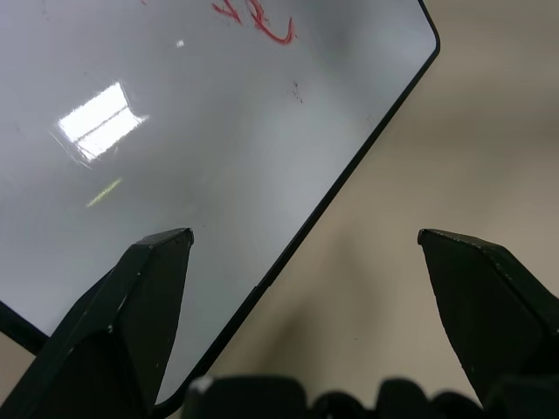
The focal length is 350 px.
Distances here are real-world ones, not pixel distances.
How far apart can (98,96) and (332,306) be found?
116 mm

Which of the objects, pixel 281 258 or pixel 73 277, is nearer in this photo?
pixel 73 277

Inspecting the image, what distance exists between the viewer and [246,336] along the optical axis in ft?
0.411

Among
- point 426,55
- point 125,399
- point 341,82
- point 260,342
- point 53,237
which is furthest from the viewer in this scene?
point 426,55

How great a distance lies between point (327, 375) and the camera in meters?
0.136

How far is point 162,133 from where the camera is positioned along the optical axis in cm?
11.7

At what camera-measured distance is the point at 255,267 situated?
13.2cm

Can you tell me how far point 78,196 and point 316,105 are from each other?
10.7cm

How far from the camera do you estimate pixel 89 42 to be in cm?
10.7

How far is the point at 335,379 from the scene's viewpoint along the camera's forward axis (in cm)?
13.7

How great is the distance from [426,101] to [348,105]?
6.7cm

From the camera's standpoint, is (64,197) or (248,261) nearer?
(64,197)

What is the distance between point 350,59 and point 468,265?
0.135 meters

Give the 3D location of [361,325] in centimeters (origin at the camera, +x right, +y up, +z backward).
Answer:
(3.5, -4.9, -14.7)

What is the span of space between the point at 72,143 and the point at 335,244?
0.350 feet

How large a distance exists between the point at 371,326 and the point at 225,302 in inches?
2.60

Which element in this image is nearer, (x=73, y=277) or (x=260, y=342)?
(x=73, y=277)

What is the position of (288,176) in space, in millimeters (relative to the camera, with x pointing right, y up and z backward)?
(4, 15, -147)

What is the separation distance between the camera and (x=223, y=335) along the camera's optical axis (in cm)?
12.0

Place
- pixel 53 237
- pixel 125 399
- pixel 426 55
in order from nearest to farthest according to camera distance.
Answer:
1. pixel 125 399
2. pixel 53 237
3. pixel 426 55

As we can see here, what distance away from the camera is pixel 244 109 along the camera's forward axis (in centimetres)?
13.8

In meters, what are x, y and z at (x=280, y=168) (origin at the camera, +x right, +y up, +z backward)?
(0.001, 0.018, -0.145)

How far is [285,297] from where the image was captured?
0.448 feet
